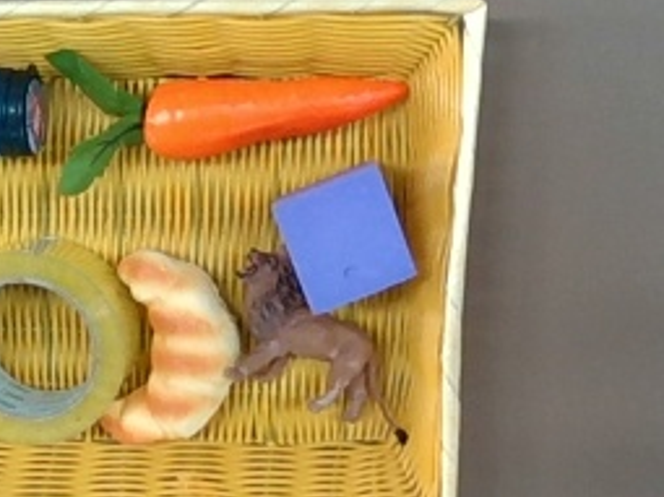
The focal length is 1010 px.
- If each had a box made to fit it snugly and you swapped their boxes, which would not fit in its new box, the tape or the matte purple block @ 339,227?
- The tape.
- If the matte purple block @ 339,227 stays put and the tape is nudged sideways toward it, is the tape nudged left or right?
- Right.
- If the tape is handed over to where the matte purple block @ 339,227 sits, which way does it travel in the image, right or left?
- Right.
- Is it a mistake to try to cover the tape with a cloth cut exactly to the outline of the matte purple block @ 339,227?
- Yes.
